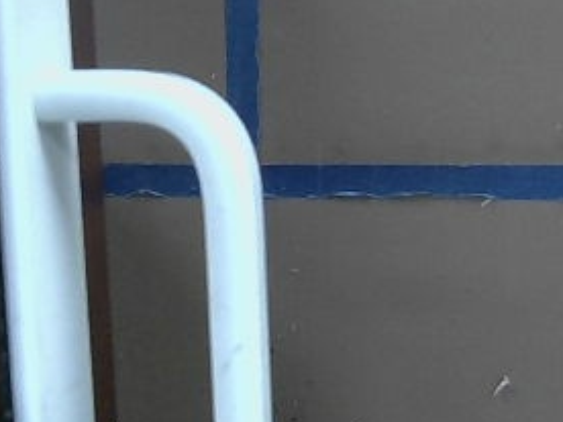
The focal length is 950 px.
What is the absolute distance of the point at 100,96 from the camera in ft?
0.432

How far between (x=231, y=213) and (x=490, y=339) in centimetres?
15.3

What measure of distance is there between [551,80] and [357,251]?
0.071 metres

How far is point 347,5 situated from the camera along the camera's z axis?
0.263 m

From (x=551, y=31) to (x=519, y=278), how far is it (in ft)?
0.223

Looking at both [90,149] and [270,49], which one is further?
[270,49]

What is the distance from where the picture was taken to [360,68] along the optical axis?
265mm

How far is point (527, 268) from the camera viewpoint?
262mm

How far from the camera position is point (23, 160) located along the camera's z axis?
0.434ft

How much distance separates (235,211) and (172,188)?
0.150 meters

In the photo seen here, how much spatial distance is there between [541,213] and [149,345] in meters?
0.122

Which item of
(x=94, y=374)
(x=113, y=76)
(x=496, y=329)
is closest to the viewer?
(x=113, y=76)

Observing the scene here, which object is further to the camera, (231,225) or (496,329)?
(496,329)

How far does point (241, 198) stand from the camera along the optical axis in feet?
0.438

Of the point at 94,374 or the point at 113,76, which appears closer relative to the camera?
the point at 113,76

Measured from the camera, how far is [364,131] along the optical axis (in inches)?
10.50

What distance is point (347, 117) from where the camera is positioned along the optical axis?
26.7cm

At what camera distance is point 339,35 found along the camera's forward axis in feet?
0.868

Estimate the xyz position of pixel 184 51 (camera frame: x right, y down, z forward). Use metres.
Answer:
(-0.028, -0.046, 0.275)

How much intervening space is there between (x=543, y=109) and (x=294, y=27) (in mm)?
72

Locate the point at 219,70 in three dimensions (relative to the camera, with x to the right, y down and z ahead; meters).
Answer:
(-0.018, -0.041, 0.273)

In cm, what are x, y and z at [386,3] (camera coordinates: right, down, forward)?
(2.9, -5.8, 26.1)

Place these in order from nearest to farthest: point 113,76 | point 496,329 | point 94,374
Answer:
point 113,76
point 94,374
point 496,329
